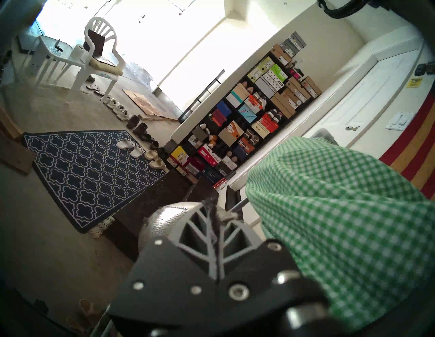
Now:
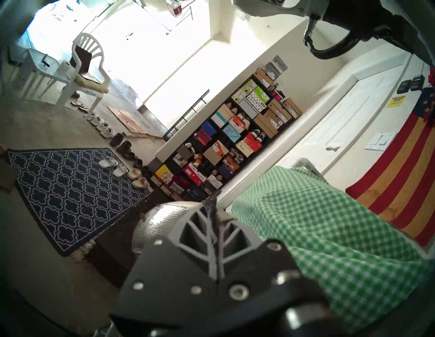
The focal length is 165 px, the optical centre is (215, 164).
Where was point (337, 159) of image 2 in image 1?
[356, 138]
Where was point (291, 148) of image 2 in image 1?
[310, 128]
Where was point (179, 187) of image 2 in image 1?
[195, 168]
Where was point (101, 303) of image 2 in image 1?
[117, 278]
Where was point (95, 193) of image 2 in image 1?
[113, 172]
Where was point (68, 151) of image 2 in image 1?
[86, 133]
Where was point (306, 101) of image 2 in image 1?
[326, 80]
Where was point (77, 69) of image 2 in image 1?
[91, 53]
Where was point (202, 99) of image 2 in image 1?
[217, 80]
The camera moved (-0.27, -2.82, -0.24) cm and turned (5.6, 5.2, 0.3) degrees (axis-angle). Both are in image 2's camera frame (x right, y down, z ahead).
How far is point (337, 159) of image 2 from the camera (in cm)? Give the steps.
In image 1: (356, 138)
Lens distortion: too large to triangulate
Depth by eye ≈ 72.8 cm
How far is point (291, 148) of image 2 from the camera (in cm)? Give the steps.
In image 1: (310, 128)
Lens distortion: small
With the camera's turn undone = (310, 128) rotated by (-5.6, -5.2, -0.3) degrees = (290, 145)
Parallax in y = 145 − 148 = -3 px, too small to triangulate
Depth by eye ≈ 156.5 cm
